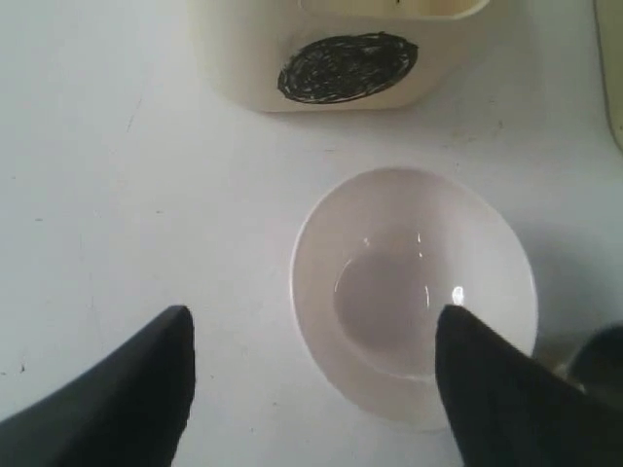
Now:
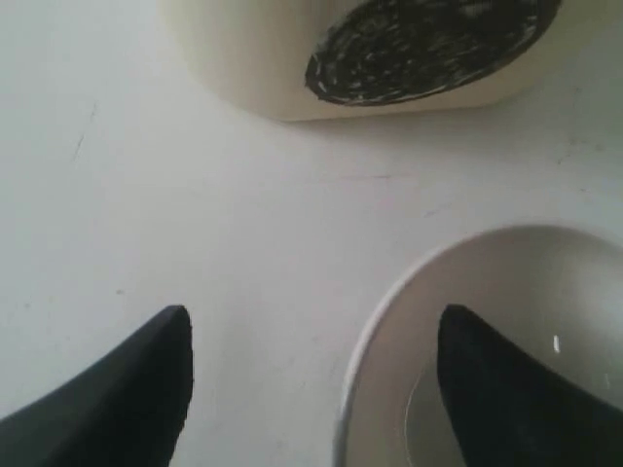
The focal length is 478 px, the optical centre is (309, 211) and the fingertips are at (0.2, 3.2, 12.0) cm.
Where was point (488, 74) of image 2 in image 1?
[388, 87]
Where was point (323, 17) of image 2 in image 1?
[287, 50]
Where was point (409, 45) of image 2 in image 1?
[336, 67]
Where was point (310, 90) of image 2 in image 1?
[280, 91]
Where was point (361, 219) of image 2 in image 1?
[314, 176]
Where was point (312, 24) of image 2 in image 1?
[281, 53]
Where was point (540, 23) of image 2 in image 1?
[411, 58]
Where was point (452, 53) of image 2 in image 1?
[363, 73]
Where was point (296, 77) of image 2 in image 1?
[272, 83]
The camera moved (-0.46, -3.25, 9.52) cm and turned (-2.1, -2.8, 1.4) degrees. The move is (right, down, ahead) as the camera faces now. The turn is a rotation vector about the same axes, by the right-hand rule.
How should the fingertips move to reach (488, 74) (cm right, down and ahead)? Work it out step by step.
Same point in image 1: (388, 87)
Lens distortion: small
With the camera's turn undone = (388, 87) rotated by (2.1, 2.8, -1.4) degrees = (410, 65)
Disparity in x = 410 - 488 = -78 px
Pixels from centre = 410 - 309 = 101 px
Depth = (focal length * move right - pixels from centre * move ahead) / disparity = (478 * (-0.46) - 101 * 9.52) / (-78) = (-219.88 - 961.52) / (-78) = -1181.4 / (-78) = 15.1 cm
Right of the camera = (x - centre x) * depth / focal length = (488 - 309) * 15.1 / 478 = 5.7 cm
Down from the camera = (y - centre y) * depth / focal length = (74 - 211) * 15.1 / 478 = -4.3 cm
Offset = (right, down, depth) - fingertips = (5.7, -4.3, 15.1) - (0.2, 3.2, 12.0) = (5.5, -7.5, 3.1) cm
Between the fingers? no
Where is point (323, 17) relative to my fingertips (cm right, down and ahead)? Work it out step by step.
Same point in image 1: (287, 50)
Lens distortion: small
With the camera's turn undone = (287, 50) rotated by (2.1, 2.8, -1.4) degrees = (306, 31)
Disparity in x = 306 - 323 = -17 px
Pixels from centre = 306 - 309 = -3 px
Depth = (focal length * move right - pixels from centre * move ahead) / disparity = (478 * (-0.46) - (-3) * 9.52) / (-17) = (-219.88 - (-28.56)) / (-17) = -191.32 / (-17) = 11.3 cm
Right of the camera = (x - centre x) * depth / focal length = (323 - 309) * 11.3 / 478 = 0.3 cm
Down from the camera = (y - centre y) * depth / focal length = (17 - 211) * 11.3 / 478 = -4.6 cm
Offset = (right, down, depth) - fingertips = (0.3, -4.6, 11.3) - (0.2, 3.2, 12.0) = (0.1, -7.8, -0.7) cm
Between the fingers? no
